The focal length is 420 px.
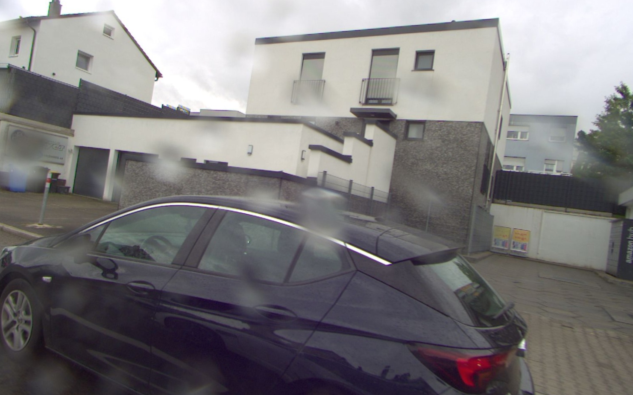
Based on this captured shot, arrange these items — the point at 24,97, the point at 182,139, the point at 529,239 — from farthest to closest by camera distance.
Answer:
the point at 529,239
the point at 24,97
the point at 182,139

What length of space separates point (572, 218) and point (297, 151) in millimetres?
14813

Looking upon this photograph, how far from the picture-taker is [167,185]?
1129 cm

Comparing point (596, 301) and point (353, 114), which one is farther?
point (353, 114)

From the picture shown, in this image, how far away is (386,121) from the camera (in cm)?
1746

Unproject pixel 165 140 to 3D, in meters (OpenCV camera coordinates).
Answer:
(-5.79, -2.08, 15.68)

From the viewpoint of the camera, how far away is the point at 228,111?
54.2m

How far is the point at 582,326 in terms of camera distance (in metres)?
6.94

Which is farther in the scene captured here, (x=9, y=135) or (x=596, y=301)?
(x=9, y=135)

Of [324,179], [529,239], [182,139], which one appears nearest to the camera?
[324,179]

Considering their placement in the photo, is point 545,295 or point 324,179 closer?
point 545,295

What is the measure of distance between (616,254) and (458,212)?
635 cm

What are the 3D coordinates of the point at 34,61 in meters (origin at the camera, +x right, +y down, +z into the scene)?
(-16.51, -7.67, 23.34)

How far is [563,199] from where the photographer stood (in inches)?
829

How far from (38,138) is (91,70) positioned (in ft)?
38.8

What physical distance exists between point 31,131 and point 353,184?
1345 cm

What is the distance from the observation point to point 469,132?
1574cm

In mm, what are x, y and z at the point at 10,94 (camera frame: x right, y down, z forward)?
(-12372, -4004, 16043)

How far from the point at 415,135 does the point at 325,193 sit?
6.65 m

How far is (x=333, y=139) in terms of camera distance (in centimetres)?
1501

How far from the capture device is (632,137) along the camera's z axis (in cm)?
2275

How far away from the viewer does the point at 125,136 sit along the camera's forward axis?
16.7 metres

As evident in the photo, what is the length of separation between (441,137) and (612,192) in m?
9.75
